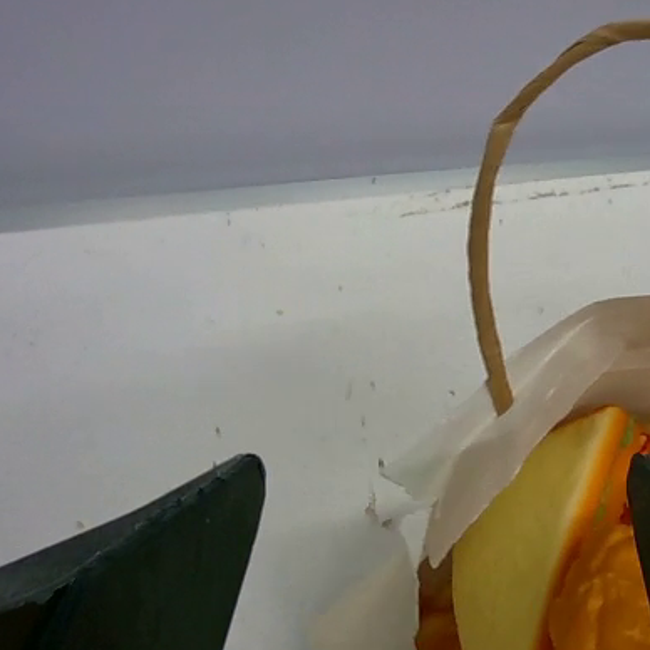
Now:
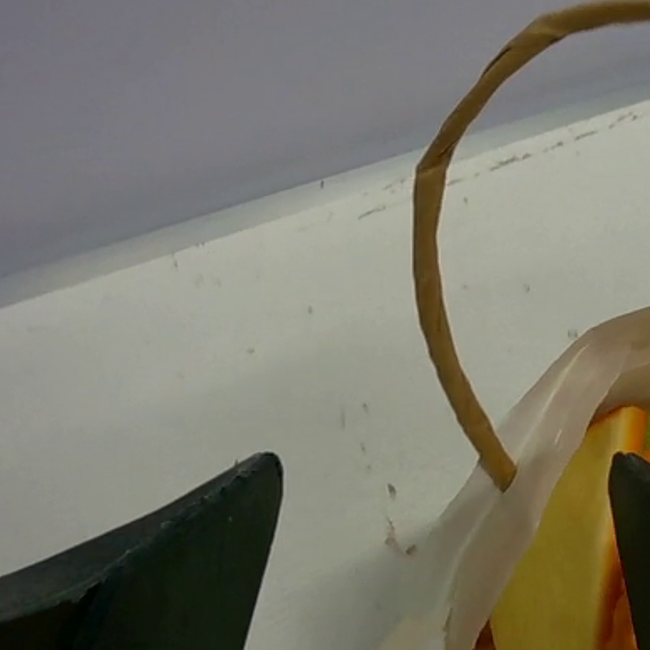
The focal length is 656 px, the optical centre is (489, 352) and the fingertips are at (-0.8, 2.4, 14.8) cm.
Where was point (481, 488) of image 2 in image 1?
[481, 405]
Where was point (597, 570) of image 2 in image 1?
[559, 538]
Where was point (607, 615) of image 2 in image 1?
[561, 575]
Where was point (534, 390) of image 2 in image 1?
[539, 340]
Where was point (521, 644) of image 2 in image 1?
[478, 596]
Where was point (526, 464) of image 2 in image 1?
[522, 401]
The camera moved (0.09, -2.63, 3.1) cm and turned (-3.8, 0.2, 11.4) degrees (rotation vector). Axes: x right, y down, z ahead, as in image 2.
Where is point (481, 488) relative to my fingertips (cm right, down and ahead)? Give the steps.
In image 1: (481, 405)
Lens distortion: small
Without the rotation = (481, 405) rotated by (3.8, -0.2, -11.4) degrees = (485, 362)
Disparity in y = 362 − 488 = -126 px
Pixels from centre = 362 − 352 = 10 px
Depth = (focal length × move down − pixels from centre × move ahead) ÷ disparity = (656 × (-2.63) − 10 × 3.1) ÷ (-126) = (-1725.28 − 31) ÷ (-126) = -1756.28 ÷ (-126) = 13.9 cm
Right of the camera = (x − centre x) × depth ÷ focal length = (481 − 489) × 13.9 ÷ 656 = -0.2 cm
Down from the camera = (y − centre y) × depth ÷ focal length = (488 − 352) × 13.9 ÷ 656 = 2.9 cm
From the fingertips = (right, down, depth) − fingertips = (-0.2, 2.9, 13.9) − (-0.8, 2.4, 14.8) = (0.6, 0.5, -0.9) cm
Between the fingers? yes
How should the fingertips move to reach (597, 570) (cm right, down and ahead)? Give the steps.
In image 1: (559, 538)
Lens distortion: small
Without the rotation = (559, 538) rotated by (3.8, -0.2, -11.4) degrees = (586, 475)
Disparity in y = 475 − 570 = -95 px
Pixels from centre = 475 − 352 = 123 px
Depth = (focal length × move down − pixels from centre × move ahead) ÷ disparity = (656 × (-2.63) − 123 × 3.1) ÷ (-95) = (-1725.28 − 381.3) ÷ (-95) = -2106.58 ÷ (-95) = 22.2 cm
Right of the camera = (x − centre x) × depth ÷ focal length = (597 − 489) × 22.2 ÷ 656 = 3.7 cm
Down from the camera = (y − centre y) × depth ÷ focal length = (570 − 352) × 22.2 ÷ 656 = 7.4 cm
From the fingertips = (right, down, depth) − fingertips = (3.7, 7.4, 22.2) − (-0.8, 2.4, 14.8) = (4.5, 5.0, 7.4) cm
Between the fingers? no
